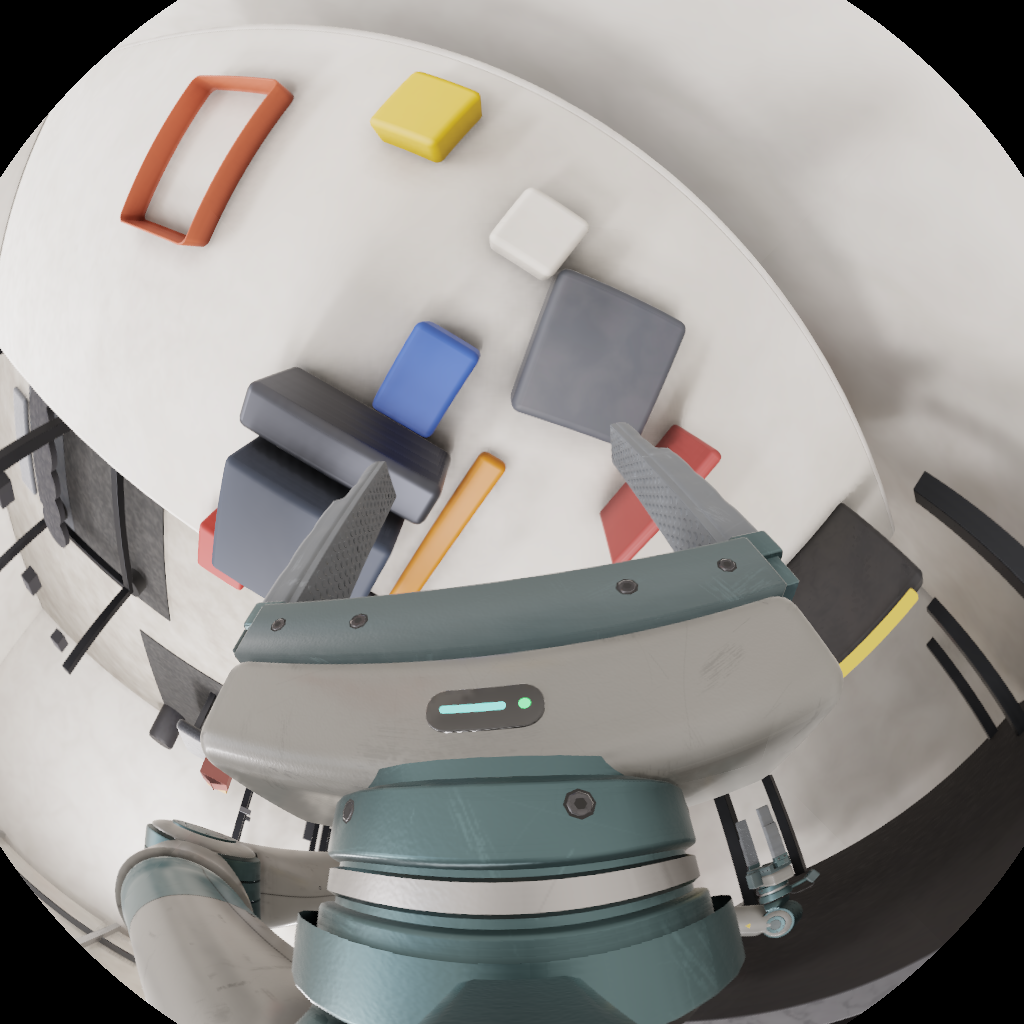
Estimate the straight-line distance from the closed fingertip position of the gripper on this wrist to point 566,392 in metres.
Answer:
0.166

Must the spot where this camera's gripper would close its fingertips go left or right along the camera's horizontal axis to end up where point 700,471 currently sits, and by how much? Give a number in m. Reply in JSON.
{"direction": "right", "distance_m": 0.175}

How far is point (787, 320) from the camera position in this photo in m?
0.328

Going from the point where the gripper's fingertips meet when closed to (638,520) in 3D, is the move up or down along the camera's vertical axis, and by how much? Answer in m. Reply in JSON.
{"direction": "down", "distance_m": 0.038}

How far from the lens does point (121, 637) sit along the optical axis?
2.040 meters

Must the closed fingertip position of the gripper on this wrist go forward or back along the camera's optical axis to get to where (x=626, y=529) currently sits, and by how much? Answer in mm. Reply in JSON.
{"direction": "forward", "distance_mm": 155}

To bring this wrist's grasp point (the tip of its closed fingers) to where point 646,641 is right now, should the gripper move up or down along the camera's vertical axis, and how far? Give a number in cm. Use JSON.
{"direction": "down", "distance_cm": 5.2}

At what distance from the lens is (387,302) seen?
32.2 cm

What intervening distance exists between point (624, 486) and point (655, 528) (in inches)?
4.55

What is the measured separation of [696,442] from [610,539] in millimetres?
135

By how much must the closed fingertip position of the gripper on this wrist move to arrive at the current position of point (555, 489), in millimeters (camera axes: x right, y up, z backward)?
(59, -3, -231)

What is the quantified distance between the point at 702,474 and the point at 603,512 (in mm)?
160

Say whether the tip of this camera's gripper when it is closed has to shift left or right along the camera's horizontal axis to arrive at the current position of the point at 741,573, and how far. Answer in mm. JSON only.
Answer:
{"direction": "right", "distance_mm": 57}

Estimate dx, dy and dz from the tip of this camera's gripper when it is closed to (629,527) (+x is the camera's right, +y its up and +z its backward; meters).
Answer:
(0.125, -0.045, -0.151)

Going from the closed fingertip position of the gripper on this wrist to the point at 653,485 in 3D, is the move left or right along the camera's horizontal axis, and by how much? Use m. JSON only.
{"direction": "right", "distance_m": 0.066}

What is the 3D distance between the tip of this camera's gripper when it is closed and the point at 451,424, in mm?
207

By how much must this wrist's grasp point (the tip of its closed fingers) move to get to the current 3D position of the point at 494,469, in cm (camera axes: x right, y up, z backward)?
(-1.2, 1.8, -19.9)

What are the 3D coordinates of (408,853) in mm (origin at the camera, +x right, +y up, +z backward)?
(-12, -38, -28)

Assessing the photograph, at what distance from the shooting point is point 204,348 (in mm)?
316

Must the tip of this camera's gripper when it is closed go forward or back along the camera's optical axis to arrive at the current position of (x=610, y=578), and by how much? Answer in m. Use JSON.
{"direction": "back", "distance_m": 0.131}
